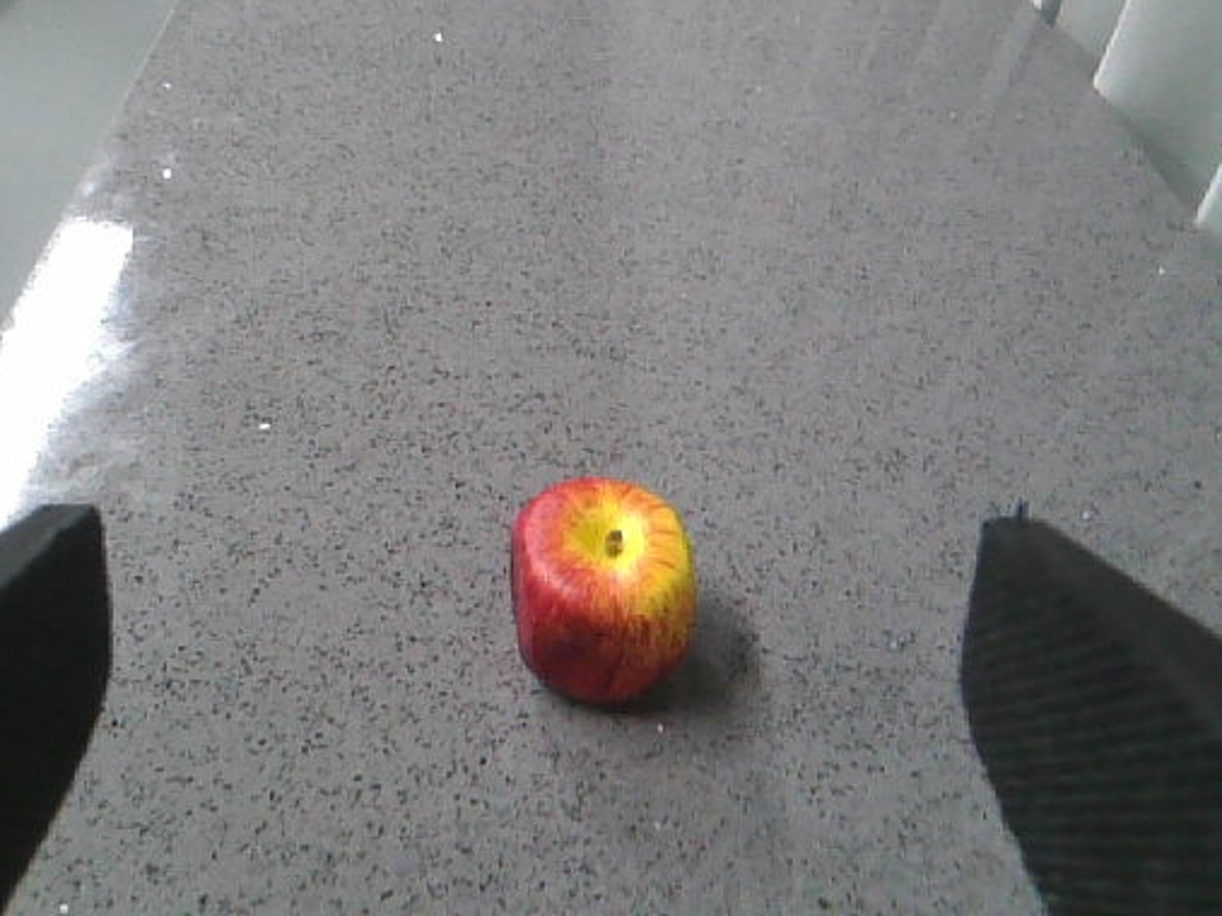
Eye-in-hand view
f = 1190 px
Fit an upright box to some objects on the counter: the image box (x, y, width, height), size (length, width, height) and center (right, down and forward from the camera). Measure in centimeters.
- red apple: [511, 477, 186, 227], [6.0, 5.9, 6.6], [-0.8, 5.2, 43.9] cm

